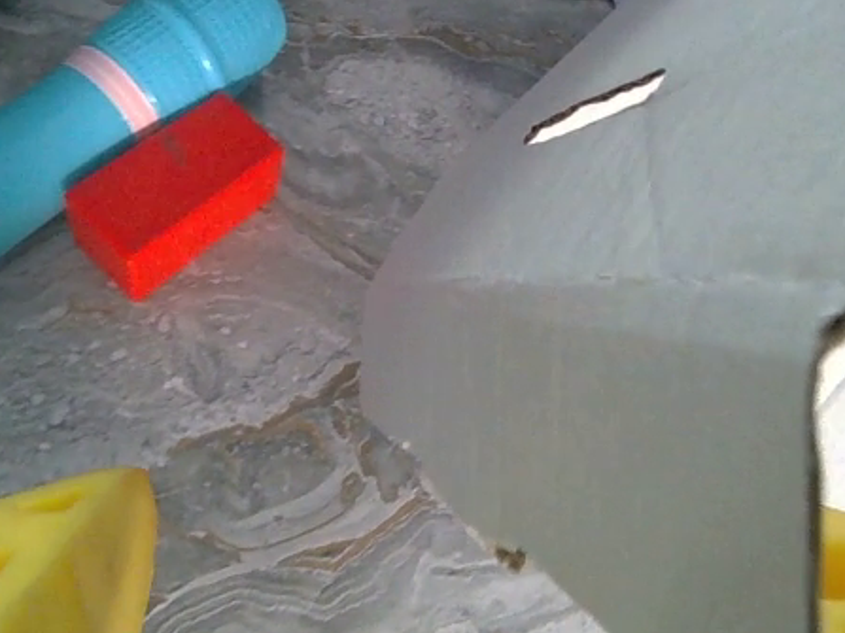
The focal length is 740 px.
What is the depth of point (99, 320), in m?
0.22
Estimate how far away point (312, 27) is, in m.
0.30
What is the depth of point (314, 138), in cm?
27.1
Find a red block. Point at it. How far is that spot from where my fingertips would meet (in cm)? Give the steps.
Where the fingertips would meet: at (380, 506), depth ≈ 9.3 cm
Red block: at (165, 199), depth ≈ 21.2 cm
Forward = object depth - fingertip depth = 21.2 - 9.3 = 11.9 cm
Right of the fingertips ≈ -6.0 cm
Down from the fingertips ≈ -4.3 cm
Distance = √(forward² + right² + down²) = √(11.9² + (-6.0)² + (-4.3)²) = 14.0 cm
